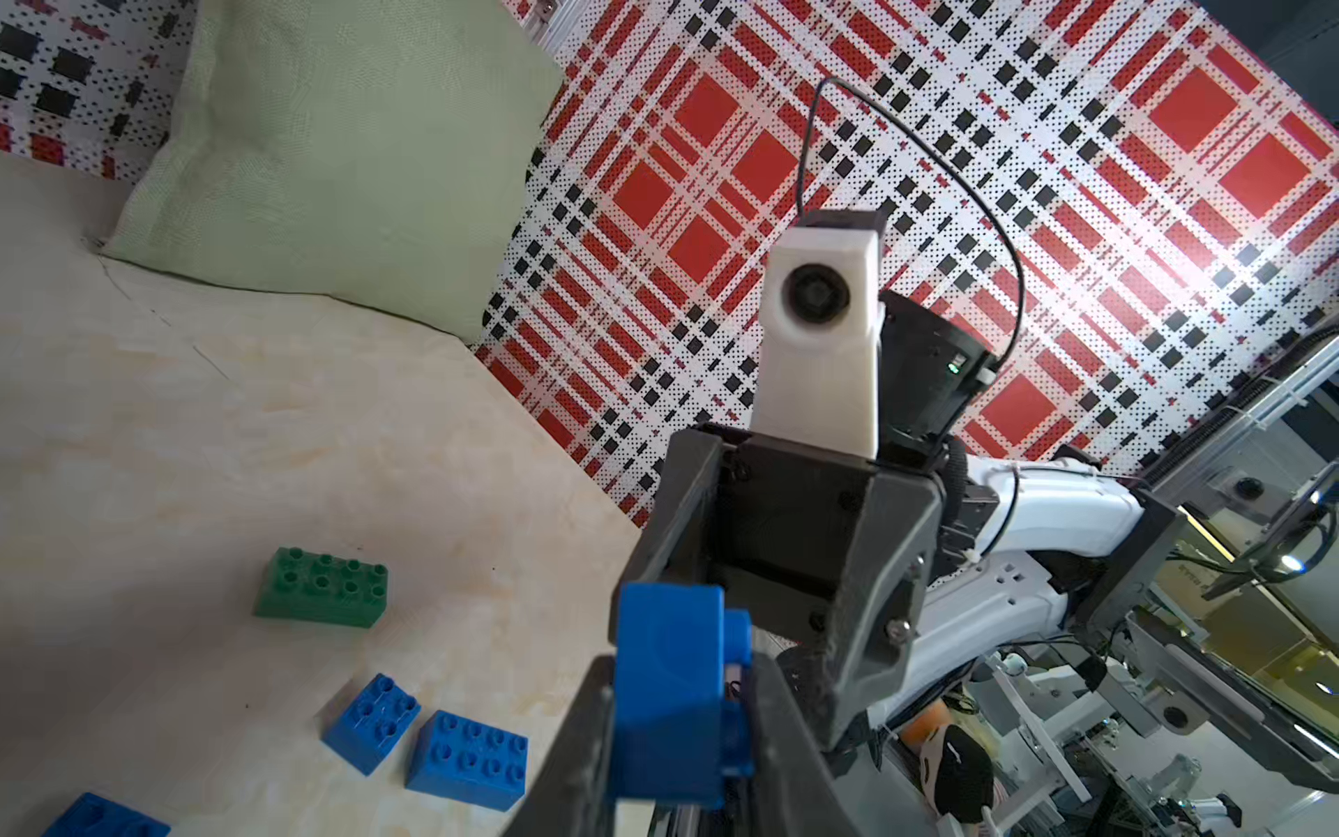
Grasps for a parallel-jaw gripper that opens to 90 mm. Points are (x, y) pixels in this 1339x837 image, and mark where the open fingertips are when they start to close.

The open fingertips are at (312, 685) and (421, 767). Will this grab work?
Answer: No

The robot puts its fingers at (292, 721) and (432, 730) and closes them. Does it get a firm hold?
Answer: No

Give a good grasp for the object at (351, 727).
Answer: [[312, 792], [410, 677]]

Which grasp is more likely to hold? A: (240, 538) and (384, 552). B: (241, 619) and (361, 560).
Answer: B

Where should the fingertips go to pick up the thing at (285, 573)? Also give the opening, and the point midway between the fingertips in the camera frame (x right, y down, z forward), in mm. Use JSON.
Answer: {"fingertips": [[252, 557], [386, 630]], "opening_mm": 86, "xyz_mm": [-220, 105, 292]}

